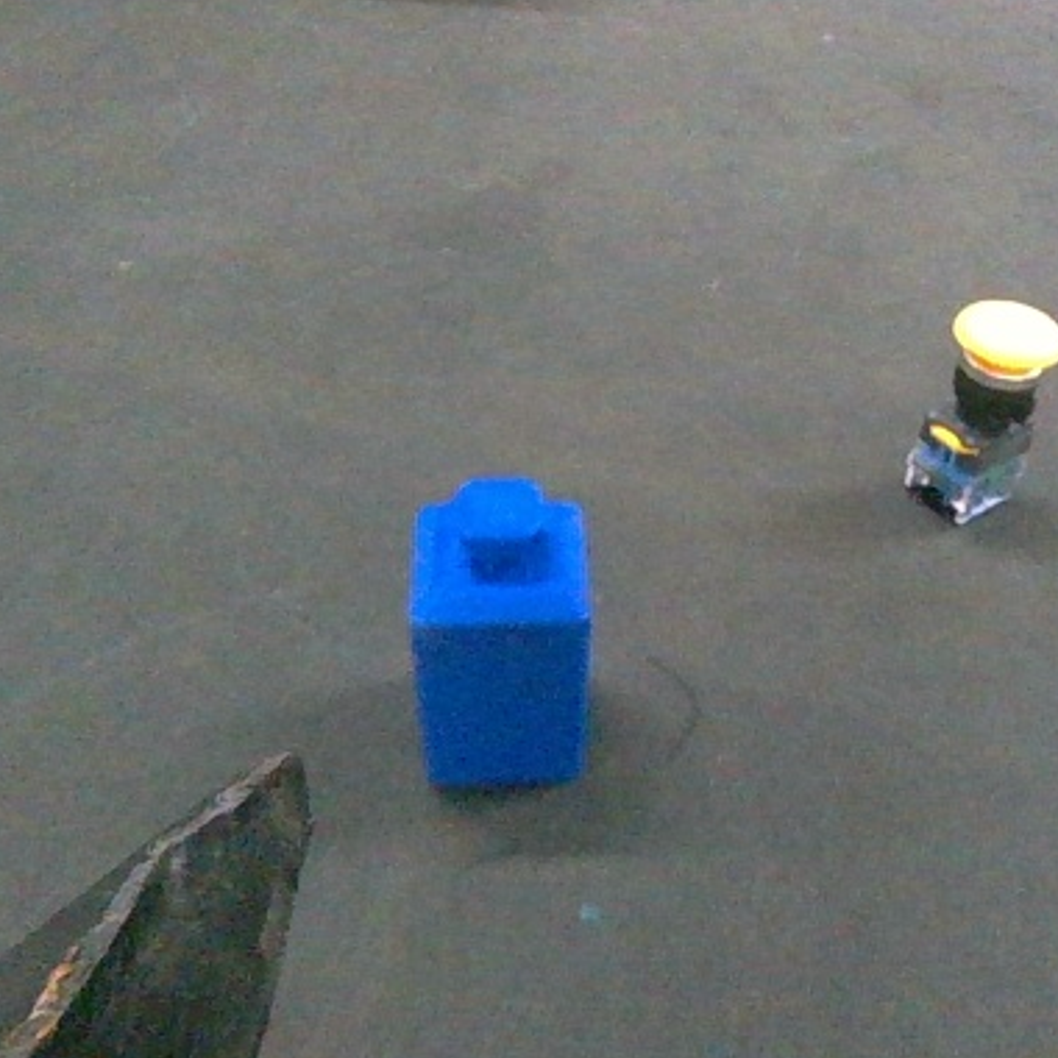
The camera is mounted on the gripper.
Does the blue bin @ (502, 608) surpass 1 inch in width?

Yes.

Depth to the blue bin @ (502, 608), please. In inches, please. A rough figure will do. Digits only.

11

